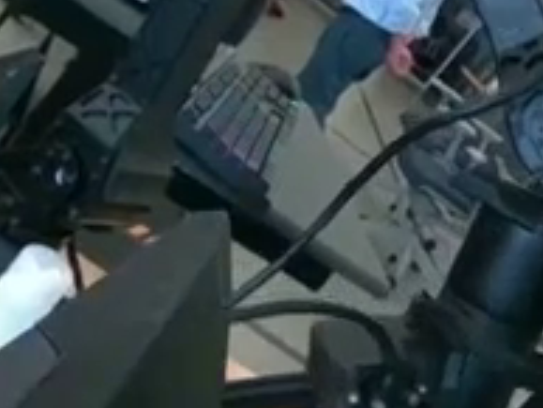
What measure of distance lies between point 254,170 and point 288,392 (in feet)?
1.236

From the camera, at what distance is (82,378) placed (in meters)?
0.069

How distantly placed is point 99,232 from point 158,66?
118 mm

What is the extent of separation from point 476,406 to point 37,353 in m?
0.409

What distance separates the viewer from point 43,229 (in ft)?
1.873

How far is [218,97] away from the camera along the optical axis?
1080 millimetres

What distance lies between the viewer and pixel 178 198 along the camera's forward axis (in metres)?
0.963

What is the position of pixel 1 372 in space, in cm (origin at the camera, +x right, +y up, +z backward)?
(-2.0, -1.2, -7.0)

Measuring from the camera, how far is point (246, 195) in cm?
96.3

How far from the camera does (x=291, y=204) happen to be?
1.015 metres

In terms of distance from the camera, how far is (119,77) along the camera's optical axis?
564mm

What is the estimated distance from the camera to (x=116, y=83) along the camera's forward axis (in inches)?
22.24

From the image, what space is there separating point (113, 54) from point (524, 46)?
492 millimetres

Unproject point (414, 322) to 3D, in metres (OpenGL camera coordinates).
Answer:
(0.074, -0.060, -0.476)

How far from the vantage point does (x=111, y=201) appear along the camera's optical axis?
562 mm

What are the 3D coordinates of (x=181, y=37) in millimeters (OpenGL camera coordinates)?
(-54, 101, -550)
